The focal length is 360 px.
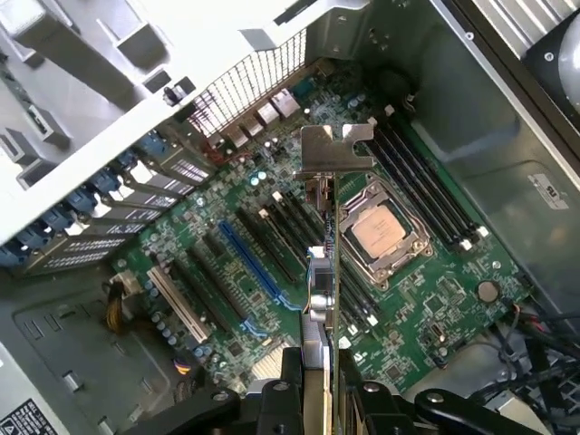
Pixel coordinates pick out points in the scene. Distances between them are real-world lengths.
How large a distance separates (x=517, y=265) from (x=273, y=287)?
23.9 cm

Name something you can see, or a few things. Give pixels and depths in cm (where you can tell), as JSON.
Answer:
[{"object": "gpu", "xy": [323, 273]}, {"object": "CPU socket", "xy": [381, 227], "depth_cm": 34.2}]

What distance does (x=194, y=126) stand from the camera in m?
0.263

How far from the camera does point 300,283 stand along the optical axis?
349 mm

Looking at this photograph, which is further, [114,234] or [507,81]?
[114,234]

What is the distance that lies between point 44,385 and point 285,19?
0.268m

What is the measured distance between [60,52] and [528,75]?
0.324 metres

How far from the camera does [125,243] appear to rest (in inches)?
13.97

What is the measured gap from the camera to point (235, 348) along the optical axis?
34.9 centimetres

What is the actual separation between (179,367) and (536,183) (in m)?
0.321

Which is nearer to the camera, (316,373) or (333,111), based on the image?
(316,373)

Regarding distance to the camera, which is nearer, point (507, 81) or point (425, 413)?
point (425, 413)

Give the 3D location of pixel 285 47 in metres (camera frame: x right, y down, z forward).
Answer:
(-0.003, -0.128, 0.260)

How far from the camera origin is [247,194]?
1.159 ft

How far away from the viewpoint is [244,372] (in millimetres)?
349

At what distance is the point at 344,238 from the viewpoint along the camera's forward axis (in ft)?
1.131

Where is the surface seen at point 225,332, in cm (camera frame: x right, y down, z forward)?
(-6.2, 10.7, 34.5)

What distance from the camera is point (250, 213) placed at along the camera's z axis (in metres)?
0.352
